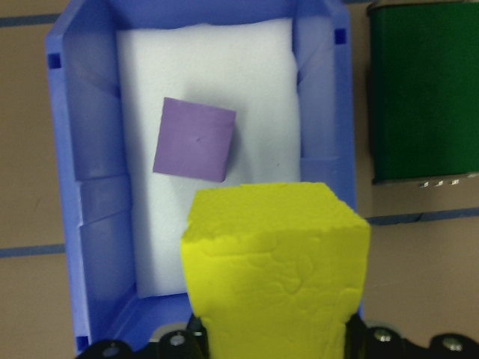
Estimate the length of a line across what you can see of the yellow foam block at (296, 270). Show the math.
Real size ≈ 6.0 cm
Endpoints: (184, 270), (365, 270)
Size in the image = 365 − 184 = 181 px
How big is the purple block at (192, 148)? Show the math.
Real size ≈ 5.9 cm
Endpoints: (188, 176), (200, 104)
Size in the image = √((200 − 188)² + (176 − 104)²) = 73 px
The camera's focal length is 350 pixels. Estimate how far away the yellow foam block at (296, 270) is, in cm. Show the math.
Distance = focal length × real size / size in the image = 350 × 6.0 / 181 = 11.6 cm
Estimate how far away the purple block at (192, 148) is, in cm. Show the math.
Distance = focal length × real size / size in the image = 350 × 5.9 / 73 = 28.3 cm
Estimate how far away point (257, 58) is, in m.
0.338
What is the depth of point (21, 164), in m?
0.370
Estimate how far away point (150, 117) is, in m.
0.338
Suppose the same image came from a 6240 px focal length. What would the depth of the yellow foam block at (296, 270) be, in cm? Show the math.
Distance = focal length × real size / size in the image = 6240 × 6.0 / 181 = 206.9 cm
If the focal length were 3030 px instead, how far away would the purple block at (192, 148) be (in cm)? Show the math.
Distance = focal length × real size / size in the image = 3030 × 5.9 / 73 = 244.9 cm
